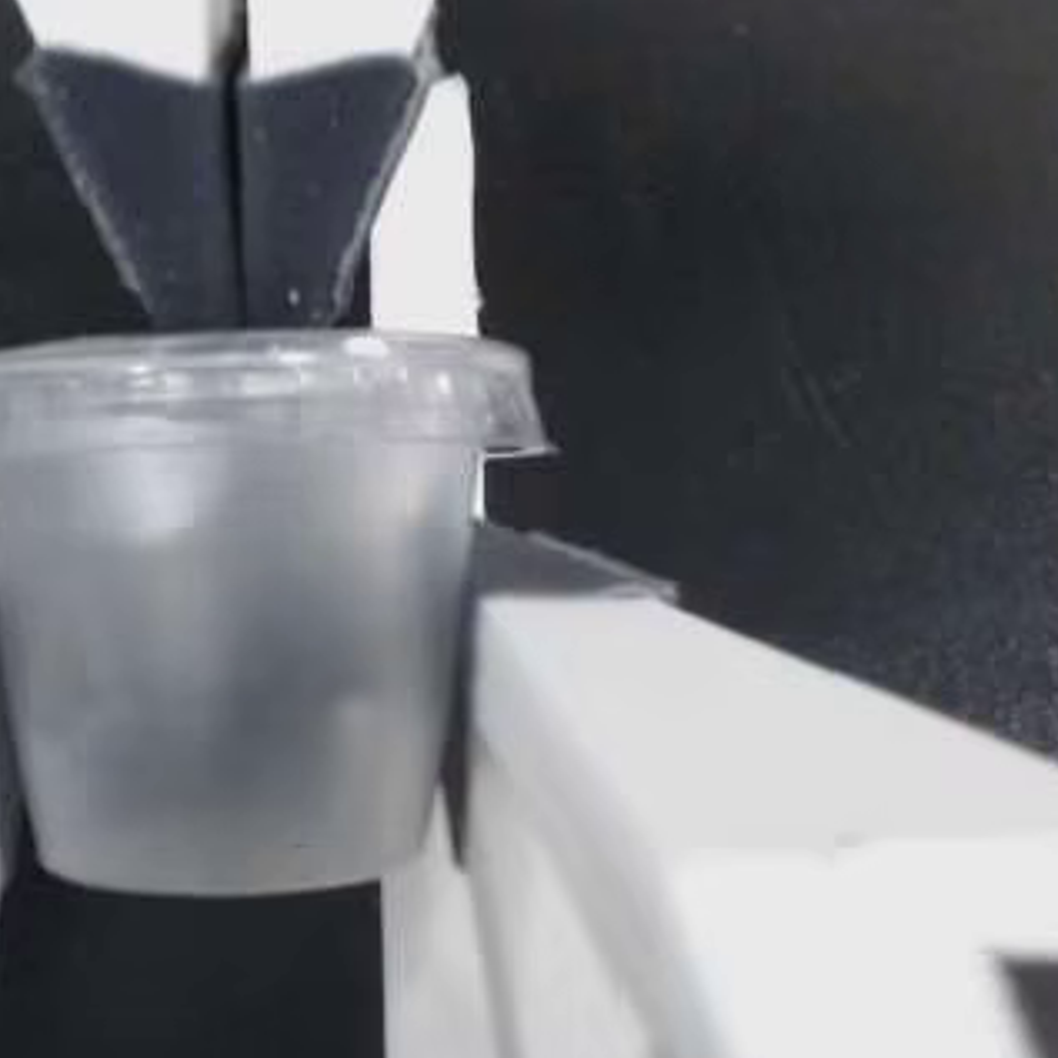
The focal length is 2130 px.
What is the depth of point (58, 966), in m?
0.152
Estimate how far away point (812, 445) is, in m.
0.164
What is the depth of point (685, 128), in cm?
17.4
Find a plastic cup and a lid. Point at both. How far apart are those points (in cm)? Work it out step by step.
Plastic cup: at (228, 522), depth: about 10.5 cm
Lid: at (101, 392), depth: about 10.5 cm
Gap across the image: about 0.9 cm
Depth gap = 10.5 - 10.5 = 0.0 cm
Distance = sqrt(gap across the image^2 + depth gap^2) = sqrt(0.9^2 + 0.0^2) = 0.9 cm
